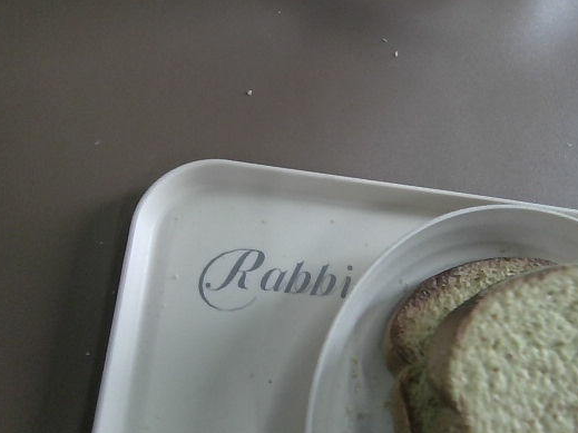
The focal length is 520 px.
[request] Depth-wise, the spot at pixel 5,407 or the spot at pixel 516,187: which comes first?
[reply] the spot at pixel 5,407
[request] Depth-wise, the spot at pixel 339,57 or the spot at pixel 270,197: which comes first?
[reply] the spot at pixel 270,197
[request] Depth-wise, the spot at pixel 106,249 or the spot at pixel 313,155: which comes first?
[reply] the spot at pixel 106,249
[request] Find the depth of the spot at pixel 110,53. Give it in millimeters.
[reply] 250 millimetres
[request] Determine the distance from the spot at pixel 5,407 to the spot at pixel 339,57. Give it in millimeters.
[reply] 218 millimetres
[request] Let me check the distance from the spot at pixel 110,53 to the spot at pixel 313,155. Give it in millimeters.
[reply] 108 millimetres
